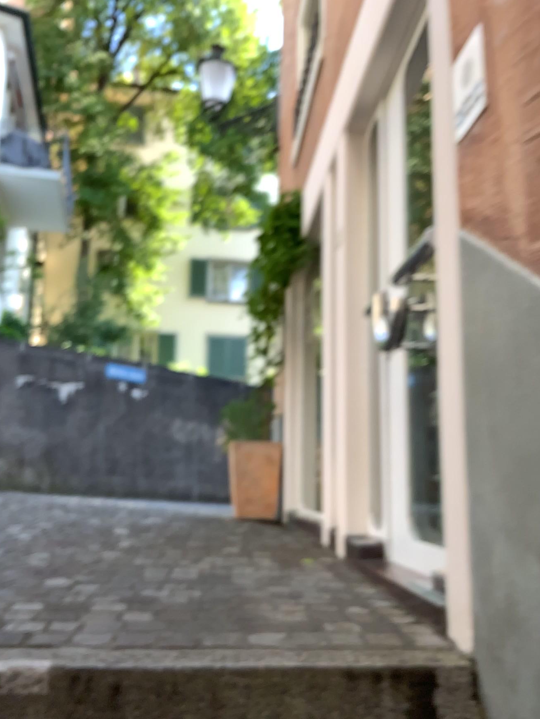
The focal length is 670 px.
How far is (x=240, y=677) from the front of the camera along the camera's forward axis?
4.62 ft

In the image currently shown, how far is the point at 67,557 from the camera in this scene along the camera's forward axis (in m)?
2.65

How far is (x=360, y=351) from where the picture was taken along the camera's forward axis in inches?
120

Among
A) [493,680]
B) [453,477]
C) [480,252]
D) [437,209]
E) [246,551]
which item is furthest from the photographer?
[246,551]

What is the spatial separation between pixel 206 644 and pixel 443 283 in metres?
1.05

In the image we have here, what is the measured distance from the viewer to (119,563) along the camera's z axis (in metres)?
2.52

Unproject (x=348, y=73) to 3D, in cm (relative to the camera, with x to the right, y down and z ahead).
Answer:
(36, -131, 311)

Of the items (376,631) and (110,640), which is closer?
(110,640)

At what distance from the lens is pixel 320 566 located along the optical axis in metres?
2.55

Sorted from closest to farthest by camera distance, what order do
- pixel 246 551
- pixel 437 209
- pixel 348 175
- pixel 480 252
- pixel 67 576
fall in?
1. pixel 480 252
2. pixel 437 209
3. pixel 67 576
4. pixel 246 551
5. pixel 348 175

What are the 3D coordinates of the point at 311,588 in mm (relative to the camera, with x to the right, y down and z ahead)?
(131, 729, 2131)

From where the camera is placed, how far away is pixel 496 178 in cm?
146

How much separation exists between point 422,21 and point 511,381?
1620 mm

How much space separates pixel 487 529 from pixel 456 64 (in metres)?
1.16

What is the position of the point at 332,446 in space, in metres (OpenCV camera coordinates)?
(0.30, 0.41, 3.18)

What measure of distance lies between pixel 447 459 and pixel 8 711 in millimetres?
1121

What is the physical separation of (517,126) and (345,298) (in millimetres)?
1902

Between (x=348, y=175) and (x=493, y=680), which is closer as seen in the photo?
(x=493, y=680)

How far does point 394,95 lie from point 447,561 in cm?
189

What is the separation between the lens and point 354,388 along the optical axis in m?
3.07

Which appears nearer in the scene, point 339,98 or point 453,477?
point 453,477

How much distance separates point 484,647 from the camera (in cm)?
142

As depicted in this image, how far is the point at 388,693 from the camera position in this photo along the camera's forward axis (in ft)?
4.68
